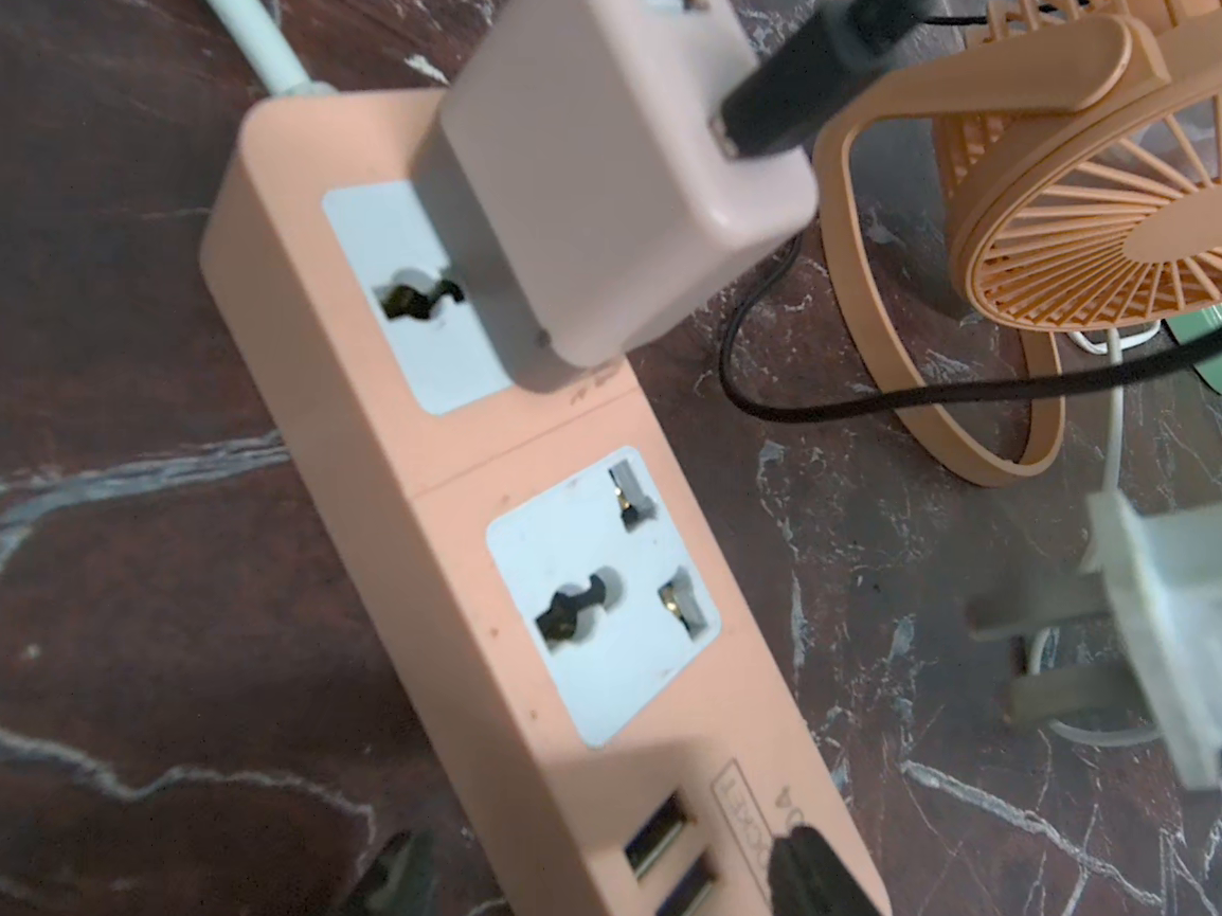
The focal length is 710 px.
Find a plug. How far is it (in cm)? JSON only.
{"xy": [599, 215], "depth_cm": 8.6}
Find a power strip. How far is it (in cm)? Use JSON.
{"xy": [621, 740], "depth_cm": 10.4}
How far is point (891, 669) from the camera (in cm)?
19.5
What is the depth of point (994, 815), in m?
0.20
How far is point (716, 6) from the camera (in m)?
0.09
